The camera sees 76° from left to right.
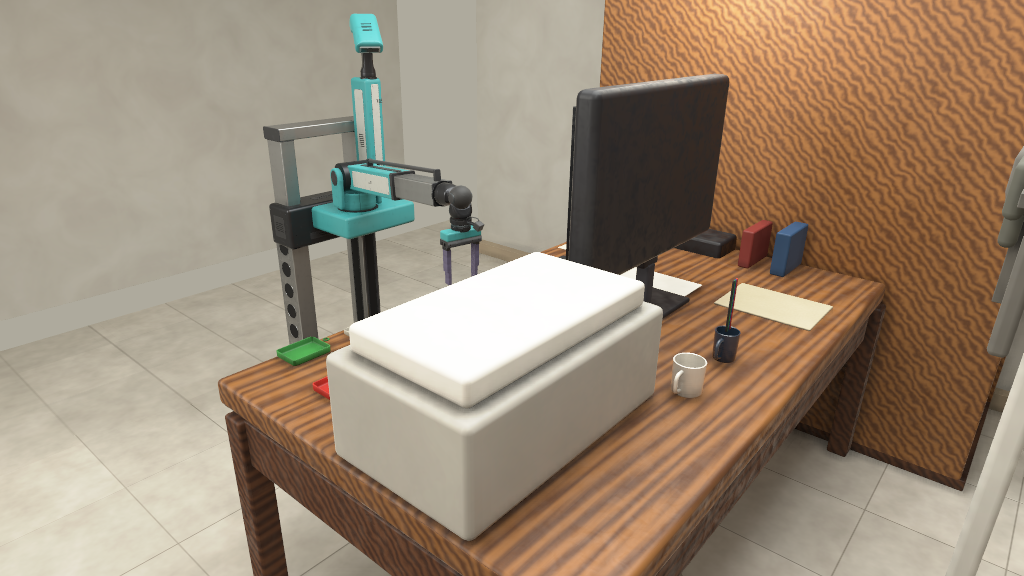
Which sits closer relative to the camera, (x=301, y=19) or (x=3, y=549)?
(x=3, y=549)

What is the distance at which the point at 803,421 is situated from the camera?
2.98 m

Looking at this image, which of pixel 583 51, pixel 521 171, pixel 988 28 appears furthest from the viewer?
pixel 521 171

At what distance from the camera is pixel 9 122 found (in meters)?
3.73

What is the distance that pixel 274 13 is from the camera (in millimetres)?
4744

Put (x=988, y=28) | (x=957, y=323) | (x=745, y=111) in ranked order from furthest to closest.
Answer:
(x=745, y=111)
(x=957, y=323)
(x=988, y=28)

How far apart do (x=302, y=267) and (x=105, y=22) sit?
2.52m

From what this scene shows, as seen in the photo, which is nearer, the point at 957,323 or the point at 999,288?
the point at 999,288

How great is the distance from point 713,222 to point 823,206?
477 millimetres

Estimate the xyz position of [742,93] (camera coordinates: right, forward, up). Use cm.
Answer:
(96.4, 273.7, 81.4)

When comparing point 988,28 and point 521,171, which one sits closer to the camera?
point 988,28

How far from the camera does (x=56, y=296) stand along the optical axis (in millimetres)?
4136

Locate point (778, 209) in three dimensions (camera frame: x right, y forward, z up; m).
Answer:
(1.131, 2.777, 0.333)

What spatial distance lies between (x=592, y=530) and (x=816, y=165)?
195.1cm

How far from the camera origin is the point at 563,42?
429.9cm

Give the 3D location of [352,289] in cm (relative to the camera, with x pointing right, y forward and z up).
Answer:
(-75.6, 310.1, -0.7)

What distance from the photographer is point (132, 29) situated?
160.57 inches

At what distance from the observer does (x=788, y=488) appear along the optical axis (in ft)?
8.63

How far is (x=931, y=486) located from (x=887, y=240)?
3.364ft

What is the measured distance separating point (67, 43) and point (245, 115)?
1.16 meters

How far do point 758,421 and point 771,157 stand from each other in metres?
1.45

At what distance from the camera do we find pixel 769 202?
2794 millimetres

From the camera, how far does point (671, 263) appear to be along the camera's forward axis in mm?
2773
